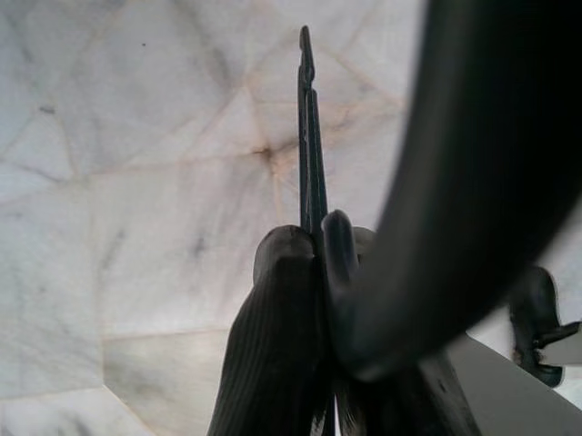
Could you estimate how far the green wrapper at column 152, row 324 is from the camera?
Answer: Green wrapper not found
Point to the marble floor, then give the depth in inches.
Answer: column 119, row 182, 27.6 inches
